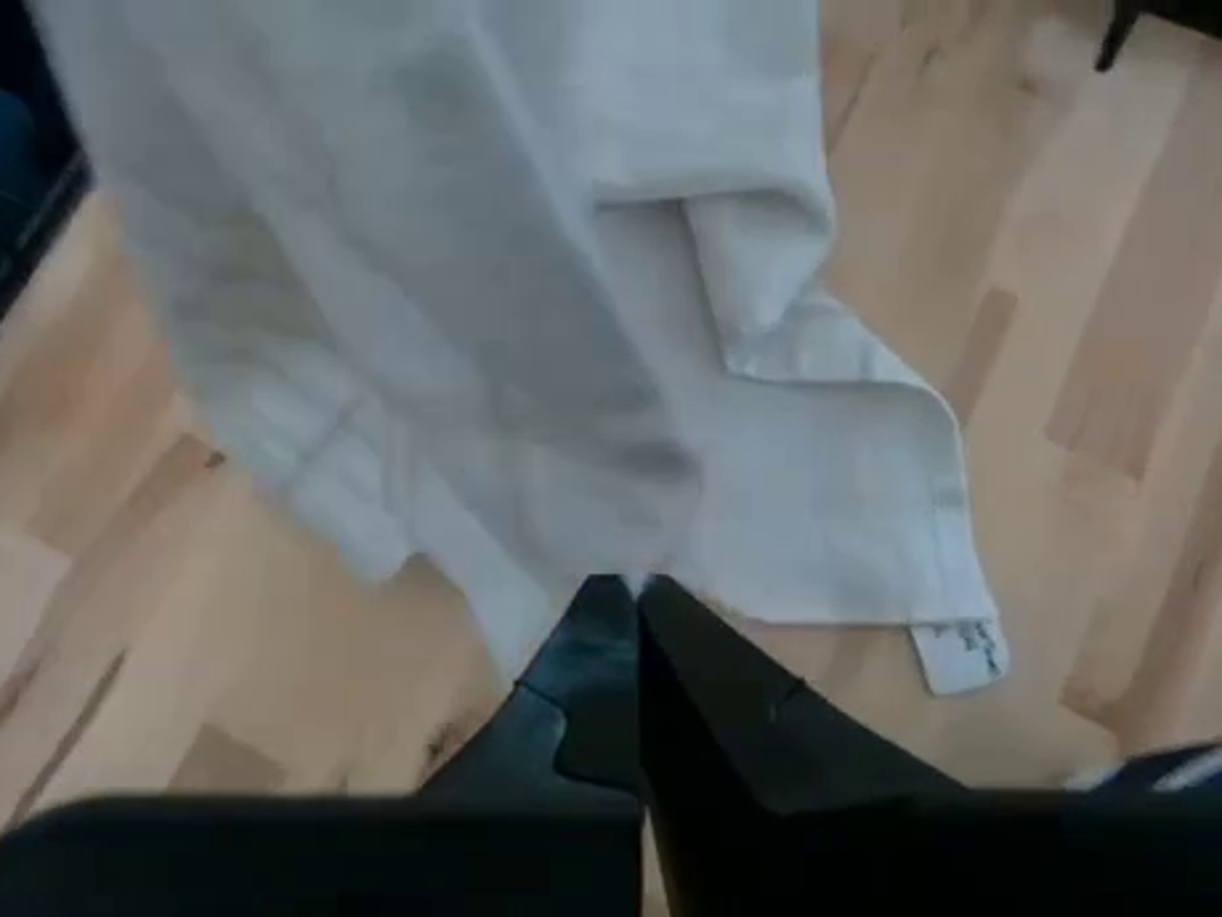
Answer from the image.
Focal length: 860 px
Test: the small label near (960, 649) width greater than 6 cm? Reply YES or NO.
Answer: NO
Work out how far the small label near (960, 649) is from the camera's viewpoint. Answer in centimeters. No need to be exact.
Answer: Approximately 36 cm
